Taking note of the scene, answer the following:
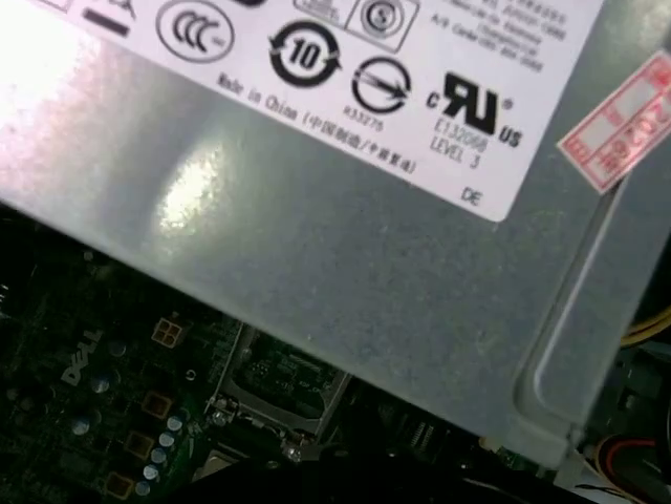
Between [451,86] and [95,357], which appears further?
[95,357]

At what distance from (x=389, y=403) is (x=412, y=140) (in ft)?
0.522

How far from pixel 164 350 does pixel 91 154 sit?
15.7 cm

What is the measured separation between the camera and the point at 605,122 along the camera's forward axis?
0.042 m

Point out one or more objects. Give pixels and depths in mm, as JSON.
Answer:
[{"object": "power supply", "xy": [316, 232], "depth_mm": 41}]

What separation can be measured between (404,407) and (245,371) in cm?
7.1

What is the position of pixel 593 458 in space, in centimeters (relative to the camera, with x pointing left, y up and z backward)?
(-10.4, -8.1, -16.6)

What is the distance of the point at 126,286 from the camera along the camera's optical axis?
18.1 cm

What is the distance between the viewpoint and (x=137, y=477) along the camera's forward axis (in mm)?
172

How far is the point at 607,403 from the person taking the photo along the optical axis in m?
0.190

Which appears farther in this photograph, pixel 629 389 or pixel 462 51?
pixel 629 389

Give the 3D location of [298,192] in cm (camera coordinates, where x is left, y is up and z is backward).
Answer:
(0.4, 0.6, -4.1)

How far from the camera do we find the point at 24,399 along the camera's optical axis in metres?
0.177

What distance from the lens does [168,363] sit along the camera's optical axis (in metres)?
0.181

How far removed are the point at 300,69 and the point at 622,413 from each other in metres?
0.220

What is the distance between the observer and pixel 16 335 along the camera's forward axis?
179 mm

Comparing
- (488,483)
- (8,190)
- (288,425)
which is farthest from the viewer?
(288,425)

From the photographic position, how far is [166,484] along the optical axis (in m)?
0.179
